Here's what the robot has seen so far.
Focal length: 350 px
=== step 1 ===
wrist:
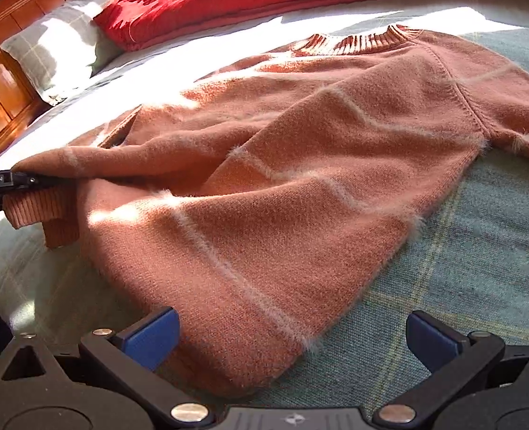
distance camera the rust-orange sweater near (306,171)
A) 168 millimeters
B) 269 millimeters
B) 269 millimeters
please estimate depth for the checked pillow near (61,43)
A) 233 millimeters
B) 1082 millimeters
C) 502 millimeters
B) 1082 millimeters
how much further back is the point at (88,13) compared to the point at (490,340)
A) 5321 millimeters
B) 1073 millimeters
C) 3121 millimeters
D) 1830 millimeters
B) 1073 millimeters
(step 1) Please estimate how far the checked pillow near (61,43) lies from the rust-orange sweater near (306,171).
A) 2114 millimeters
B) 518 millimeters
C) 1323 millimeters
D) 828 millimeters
C) 1323 millimeters
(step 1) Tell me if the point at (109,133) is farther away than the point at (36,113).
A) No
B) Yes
A) No
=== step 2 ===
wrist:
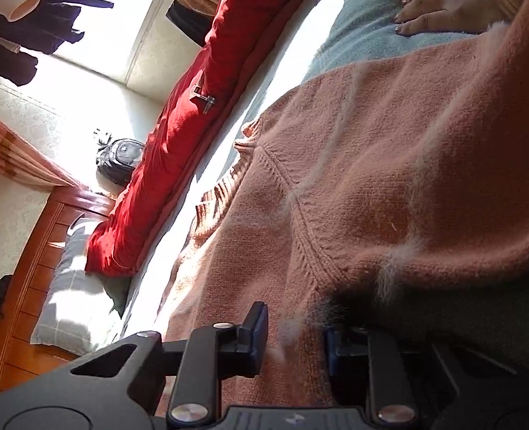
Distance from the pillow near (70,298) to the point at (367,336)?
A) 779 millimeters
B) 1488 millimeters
B) 1488 millimeters
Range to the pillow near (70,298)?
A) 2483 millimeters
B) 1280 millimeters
B) 1280 millimeters
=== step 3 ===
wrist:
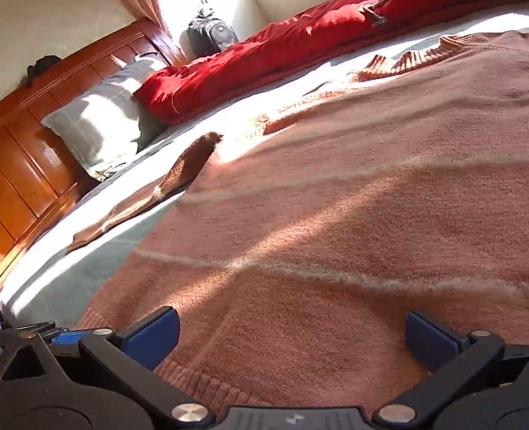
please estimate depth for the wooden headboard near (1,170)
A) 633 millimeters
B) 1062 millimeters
B) 1062 millimeters
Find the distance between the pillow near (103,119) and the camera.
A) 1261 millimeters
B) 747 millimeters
A) 1261 millimeters
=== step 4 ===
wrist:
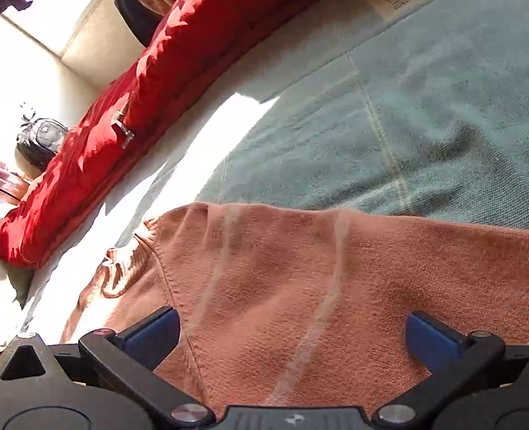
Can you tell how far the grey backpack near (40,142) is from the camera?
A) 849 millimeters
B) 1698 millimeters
B) 1698 millimeters
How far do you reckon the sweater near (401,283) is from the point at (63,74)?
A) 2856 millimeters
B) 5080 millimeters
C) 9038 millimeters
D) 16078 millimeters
A) 2856 millimeters
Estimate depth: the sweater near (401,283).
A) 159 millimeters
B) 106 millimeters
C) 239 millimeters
A) 159 millimeters
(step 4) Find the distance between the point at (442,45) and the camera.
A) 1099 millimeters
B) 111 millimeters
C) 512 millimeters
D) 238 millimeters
D) 238 millimeters
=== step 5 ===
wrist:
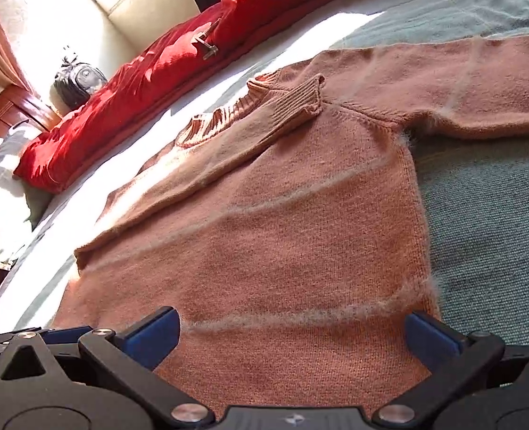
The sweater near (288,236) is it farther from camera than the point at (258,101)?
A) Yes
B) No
B) No
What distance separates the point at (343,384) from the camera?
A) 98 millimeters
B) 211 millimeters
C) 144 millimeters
C) 144 millimeters
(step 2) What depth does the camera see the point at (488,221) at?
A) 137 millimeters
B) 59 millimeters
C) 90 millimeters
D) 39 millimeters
C) 90 millimeters
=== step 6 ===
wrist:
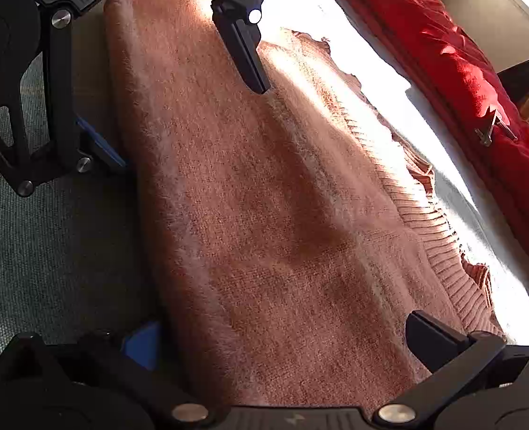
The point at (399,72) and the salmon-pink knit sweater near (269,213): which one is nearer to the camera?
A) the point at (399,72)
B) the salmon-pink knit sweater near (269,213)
B) the salmon-pink knit sweater near (269,213)
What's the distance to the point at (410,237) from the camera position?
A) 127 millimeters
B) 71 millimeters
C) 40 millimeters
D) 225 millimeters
D) 225 millimeters
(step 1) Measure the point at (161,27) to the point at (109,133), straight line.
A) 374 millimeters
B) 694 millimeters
B) 694 millimeters
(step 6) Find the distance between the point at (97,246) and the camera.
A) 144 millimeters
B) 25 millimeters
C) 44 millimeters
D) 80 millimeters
A) 144 millimeters
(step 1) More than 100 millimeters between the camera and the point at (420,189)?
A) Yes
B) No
A) Yes
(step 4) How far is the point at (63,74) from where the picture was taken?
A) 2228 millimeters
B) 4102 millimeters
A) 2228 millimeters
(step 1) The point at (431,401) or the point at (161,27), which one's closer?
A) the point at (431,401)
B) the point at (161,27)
A) the point at (431,401)
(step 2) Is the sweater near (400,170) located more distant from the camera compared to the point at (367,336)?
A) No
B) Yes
B) Yes
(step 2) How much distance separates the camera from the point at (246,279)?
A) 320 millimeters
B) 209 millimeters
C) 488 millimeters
B) 209 millimeters
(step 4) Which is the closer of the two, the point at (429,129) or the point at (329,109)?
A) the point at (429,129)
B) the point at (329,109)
A) the point at (429,129)
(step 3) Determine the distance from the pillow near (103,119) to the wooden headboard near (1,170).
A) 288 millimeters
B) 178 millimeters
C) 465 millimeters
C) 465 millimeters
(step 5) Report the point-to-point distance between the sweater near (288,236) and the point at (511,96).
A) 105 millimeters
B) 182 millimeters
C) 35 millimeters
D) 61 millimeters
B) 182 millimeters
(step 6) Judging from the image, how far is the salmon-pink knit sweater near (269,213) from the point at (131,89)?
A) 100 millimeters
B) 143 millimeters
A) 100 millimeters
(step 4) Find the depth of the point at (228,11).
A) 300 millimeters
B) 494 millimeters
B) 494 millimeters
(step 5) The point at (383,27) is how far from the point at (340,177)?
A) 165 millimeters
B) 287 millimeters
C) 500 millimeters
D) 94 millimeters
B) 287 millimeters
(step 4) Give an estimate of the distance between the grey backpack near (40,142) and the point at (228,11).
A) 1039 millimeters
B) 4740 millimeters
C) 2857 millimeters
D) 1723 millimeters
D) 1723 millimeters
